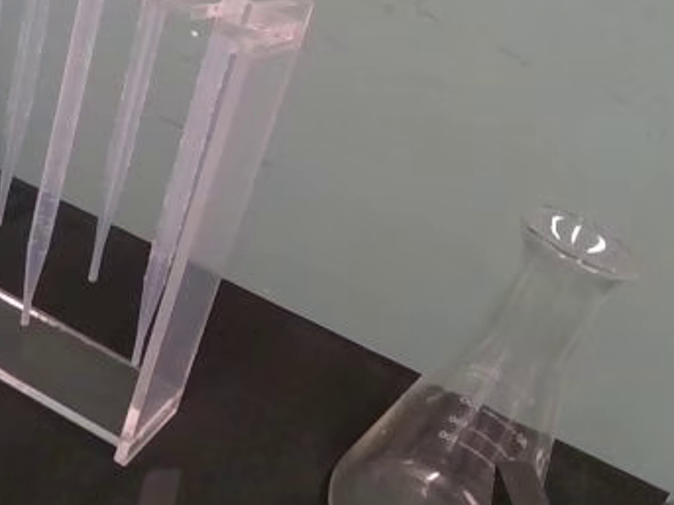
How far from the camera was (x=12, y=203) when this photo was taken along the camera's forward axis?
441mm

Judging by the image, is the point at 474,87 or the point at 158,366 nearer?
the point at 158,366

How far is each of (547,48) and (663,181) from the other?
0.450 feet

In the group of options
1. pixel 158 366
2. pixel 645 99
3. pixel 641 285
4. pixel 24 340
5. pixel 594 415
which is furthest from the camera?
pixel 594 415

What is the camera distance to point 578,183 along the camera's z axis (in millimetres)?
629

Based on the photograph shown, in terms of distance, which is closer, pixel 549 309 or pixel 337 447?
pixel 549 309

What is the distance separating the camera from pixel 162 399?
0.317 metres

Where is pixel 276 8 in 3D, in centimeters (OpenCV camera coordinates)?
(-2.0, -8.0, 25.0)

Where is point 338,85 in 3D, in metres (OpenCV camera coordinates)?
(0.001, -0.144, 0.662)

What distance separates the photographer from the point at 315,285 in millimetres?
733

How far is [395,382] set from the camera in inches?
16.59

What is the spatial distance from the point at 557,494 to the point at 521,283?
16.7 centimetres

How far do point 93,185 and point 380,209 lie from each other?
26.1 centimetres

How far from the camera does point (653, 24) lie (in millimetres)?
575

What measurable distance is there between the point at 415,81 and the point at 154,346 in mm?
420

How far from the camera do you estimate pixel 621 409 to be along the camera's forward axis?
68.3 centimetres

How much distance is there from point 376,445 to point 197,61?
469 millimetres

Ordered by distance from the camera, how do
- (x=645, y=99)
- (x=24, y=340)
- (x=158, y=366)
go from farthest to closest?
(x=645, y=99), (x=24, y=340), (x=158, y=366)

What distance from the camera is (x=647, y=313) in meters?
0.649

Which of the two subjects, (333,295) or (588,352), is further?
(333,295)

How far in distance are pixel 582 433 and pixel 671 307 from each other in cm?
14.1

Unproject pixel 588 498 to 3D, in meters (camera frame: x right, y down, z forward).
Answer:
(0.125, 0.122, 0.397)

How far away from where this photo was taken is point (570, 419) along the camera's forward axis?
2.303ft
